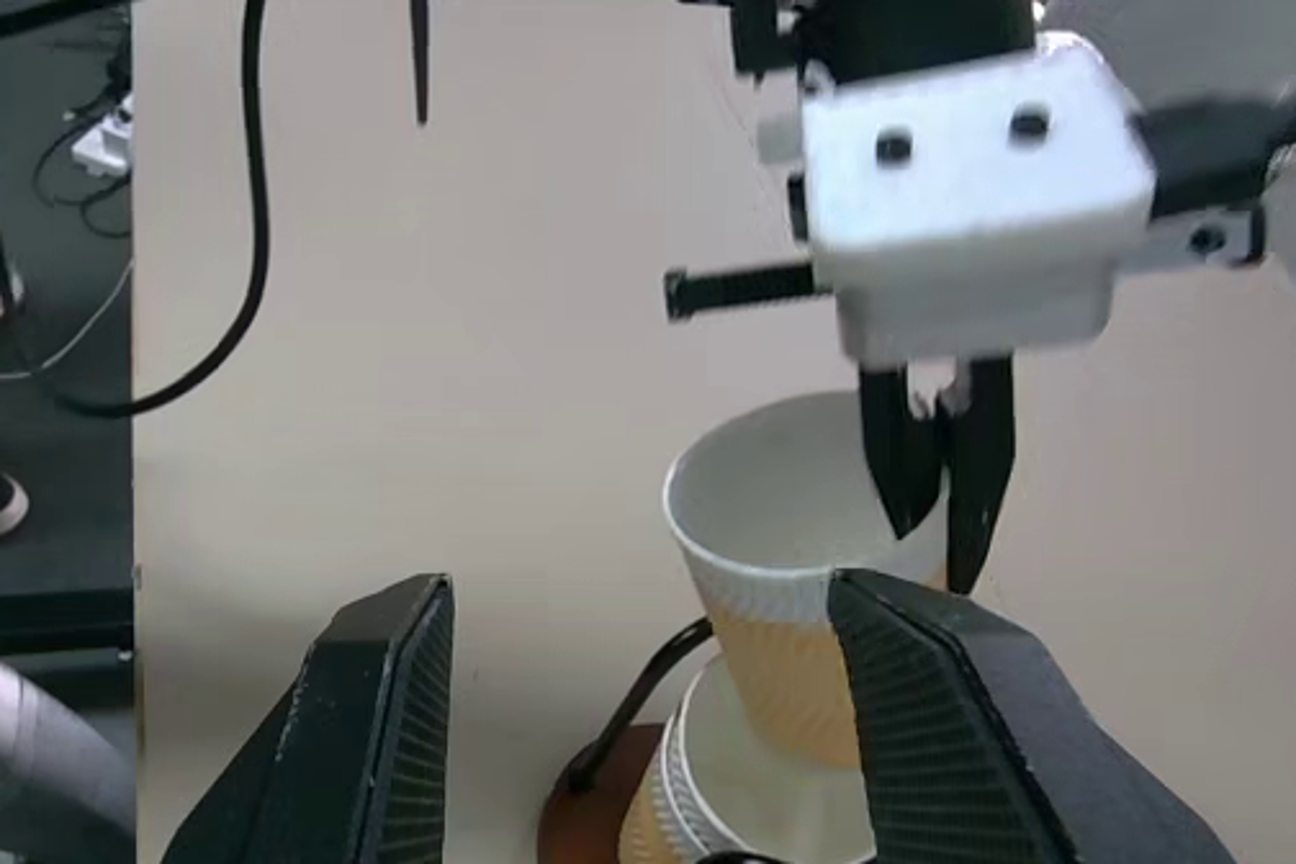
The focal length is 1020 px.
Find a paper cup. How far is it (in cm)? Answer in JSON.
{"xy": [780, 471], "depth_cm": 25.5}
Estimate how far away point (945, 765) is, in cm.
7.4
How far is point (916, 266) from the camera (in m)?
0.147
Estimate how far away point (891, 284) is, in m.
0.150
